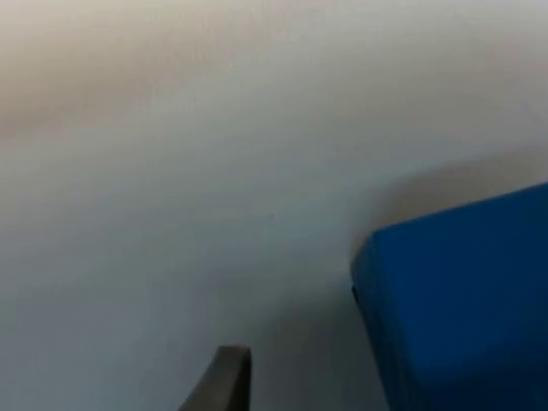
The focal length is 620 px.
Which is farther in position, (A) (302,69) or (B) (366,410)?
(A) (302,69)

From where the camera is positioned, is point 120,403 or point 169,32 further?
point 169,32

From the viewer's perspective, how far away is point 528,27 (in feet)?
0.600

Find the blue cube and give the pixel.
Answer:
[489,320]

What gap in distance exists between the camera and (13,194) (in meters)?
0.172

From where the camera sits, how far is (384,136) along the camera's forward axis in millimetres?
175

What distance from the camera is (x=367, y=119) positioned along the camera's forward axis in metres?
0.177

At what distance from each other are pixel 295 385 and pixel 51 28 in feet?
0.407

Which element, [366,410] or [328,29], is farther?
[328,29]

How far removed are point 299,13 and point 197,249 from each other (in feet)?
0.250

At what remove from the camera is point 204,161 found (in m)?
0.174

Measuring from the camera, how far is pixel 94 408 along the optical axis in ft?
0.517

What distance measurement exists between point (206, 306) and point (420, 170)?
7.0cm

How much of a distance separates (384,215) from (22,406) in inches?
4.20

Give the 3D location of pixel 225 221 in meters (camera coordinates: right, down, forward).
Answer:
(-0.013, 0.004, 0.170)

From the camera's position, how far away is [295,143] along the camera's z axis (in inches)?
6.89

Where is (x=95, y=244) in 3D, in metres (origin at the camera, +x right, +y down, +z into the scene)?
(-0.048, 0.011, 0.169)

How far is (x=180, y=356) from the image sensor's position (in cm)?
16.0
